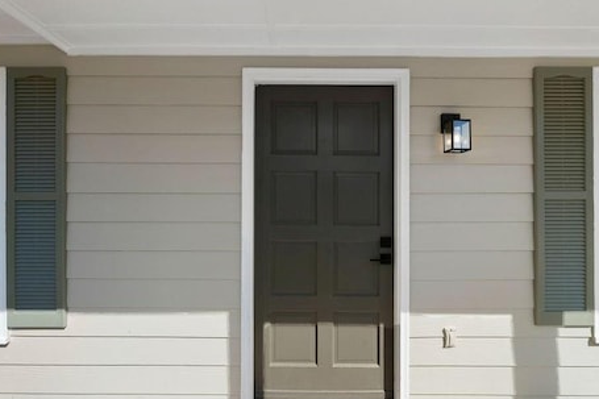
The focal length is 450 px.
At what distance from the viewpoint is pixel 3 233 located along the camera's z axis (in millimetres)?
2723

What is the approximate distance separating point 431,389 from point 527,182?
4.61 feet

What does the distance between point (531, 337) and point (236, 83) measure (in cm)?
241

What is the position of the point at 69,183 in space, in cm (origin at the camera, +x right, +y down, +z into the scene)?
(-142, -10, 275)

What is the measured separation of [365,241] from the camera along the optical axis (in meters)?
2.83

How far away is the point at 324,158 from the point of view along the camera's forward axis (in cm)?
284

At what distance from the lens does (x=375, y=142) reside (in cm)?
285

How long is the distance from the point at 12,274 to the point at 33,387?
27.9 inches

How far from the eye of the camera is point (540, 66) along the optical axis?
9.12 feet

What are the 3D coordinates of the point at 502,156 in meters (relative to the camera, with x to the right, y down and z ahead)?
(1.26, -0.27, 2.78)

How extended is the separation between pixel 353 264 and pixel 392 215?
40 centimetres

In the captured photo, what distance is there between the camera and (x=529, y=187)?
9.11ft

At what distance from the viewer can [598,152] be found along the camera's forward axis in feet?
9.11

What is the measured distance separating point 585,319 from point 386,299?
1.22 metres

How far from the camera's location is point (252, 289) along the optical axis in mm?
2748

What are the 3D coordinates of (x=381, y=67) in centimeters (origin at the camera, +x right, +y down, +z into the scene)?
(50, -81, 276)

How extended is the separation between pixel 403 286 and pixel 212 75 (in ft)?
5.73

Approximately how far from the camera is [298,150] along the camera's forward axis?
285 centimetres
